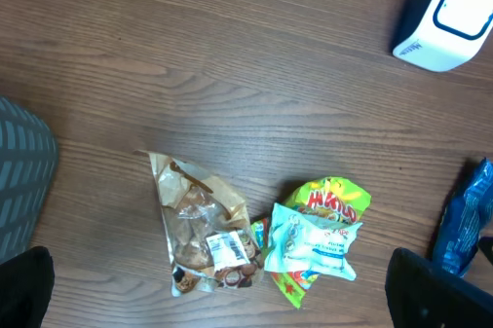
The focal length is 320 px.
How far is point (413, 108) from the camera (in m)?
0.46
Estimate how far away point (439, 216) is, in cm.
46.1
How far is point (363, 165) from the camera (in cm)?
45.2
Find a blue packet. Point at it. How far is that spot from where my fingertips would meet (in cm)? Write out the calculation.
Where the fingertips would meet: pixel (212, 265), depth ≈ 9.5 cm
Blue packet: pixel (471, 207), depth ≈ 44.0 cm
Ahead = object depth - fingertip depth = 44.0 - 9.5 = 34.5 cm
Right of the fingertips ≈ 36.0 cm
Down from the fingertips ≈ 4.2 cm
Distance = √(ahead² + right² + down²) = √(34.5² + 36.0² + 4.2²) = 50.0 cm
